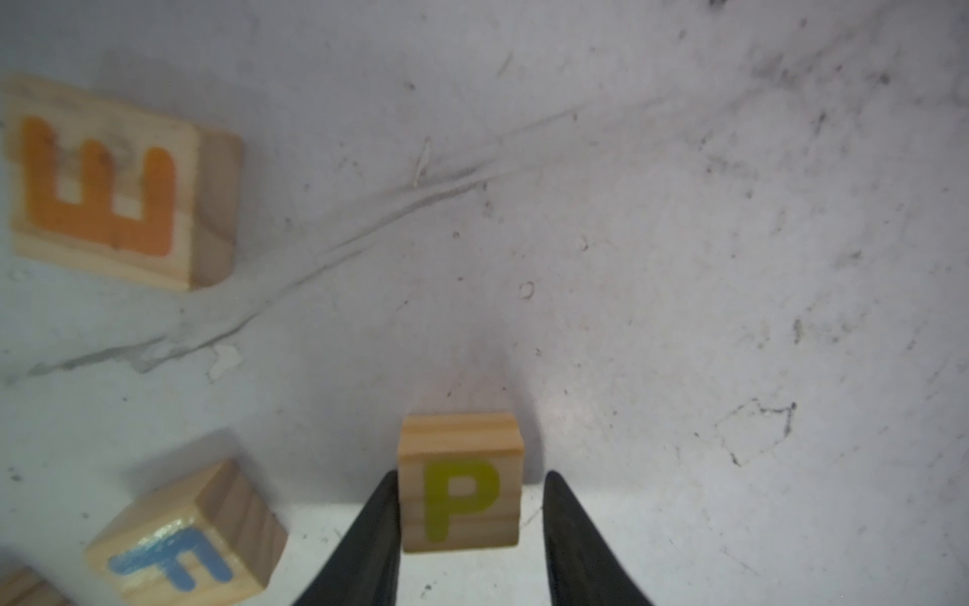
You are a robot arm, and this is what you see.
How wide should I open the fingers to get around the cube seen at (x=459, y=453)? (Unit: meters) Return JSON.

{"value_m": 0.030}

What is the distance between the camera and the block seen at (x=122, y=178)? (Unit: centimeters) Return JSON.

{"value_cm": 6.0}

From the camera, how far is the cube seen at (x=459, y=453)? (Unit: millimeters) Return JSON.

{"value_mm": 80}

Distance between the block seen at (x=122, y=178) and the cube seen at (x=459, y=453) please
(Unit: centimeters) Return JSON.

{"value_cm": 8.2}

